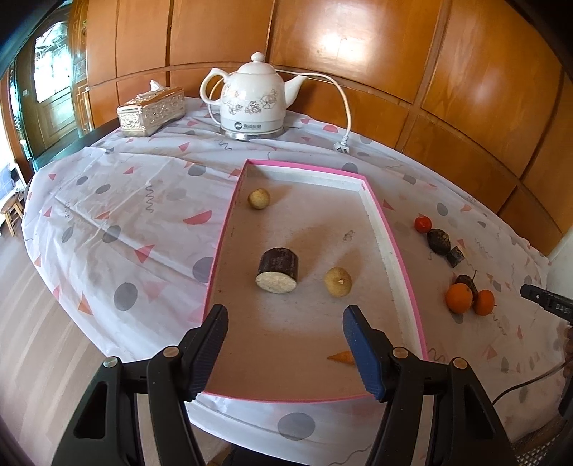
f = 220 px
[request] Could you estimate how far the round pale fruit at [259, 199] is from the camera, in inches? Reply in plain English.
[reply] It's 10.2 inches away.
[request] Could you estimate how far the pink-rimmed tray at [400, 267] is from the camera, in inches? Reply in plain English.
[reply] It's 8.3 inches away.
[request] Could you estimate how far the dark cut cylinder at [279, 265] is from the camera, in inches? Reply in plain English.
[reply] It's 7.2 inches away.
[request] Could you estimate how far the surface at [191, 277] is from the camera, in inches? Reply in plain English.
[reply] It's 7.9 inches away.
